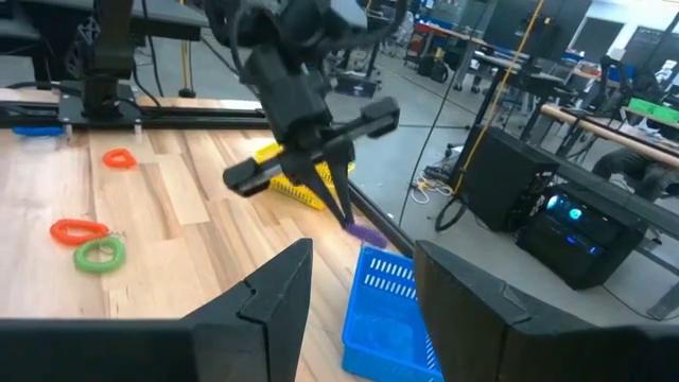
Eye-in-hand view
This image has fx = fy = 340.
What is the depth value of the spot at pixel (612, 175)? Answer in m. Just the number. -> 2.34
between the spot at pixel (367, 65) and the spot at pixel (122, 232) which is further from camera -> spot at pixel (367, 65)
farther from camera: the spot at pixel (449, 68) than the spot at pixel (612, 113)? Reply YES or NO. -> YES
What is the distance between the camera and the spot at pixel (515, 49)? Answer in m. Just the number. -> 2.65
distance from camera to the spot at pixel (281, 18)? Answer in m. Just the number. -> 0.32
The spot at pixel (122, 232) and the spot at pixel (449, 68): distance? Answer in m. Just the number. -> 6.34
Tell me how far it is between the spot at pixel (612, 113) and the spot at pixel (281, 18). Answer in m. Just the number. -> 3.14
